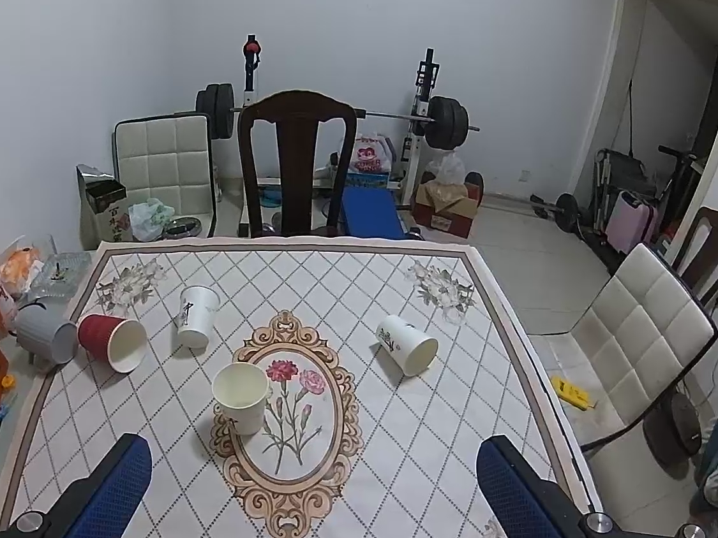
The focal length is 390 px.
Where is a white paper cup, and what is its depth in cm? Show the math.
Pixel: (200, 305)
Endpoints: (192, 348), (202, 286)
Size in pixels = sqrt((202 - 192)**2 + (348 - 286)**2) = 63 px
Physical size ~ 10.3 cm
Distance from the camera = focal length * physical size / size in pixels = 390 * 10.3 / 63 = 63.8 cm
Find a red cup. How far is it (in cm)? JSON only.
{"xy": [112, 339], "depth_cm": 53.6}
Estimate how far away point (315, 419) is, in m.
0.551
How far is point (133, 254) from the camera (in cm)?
80.4
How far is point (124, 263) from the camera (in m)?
0.782
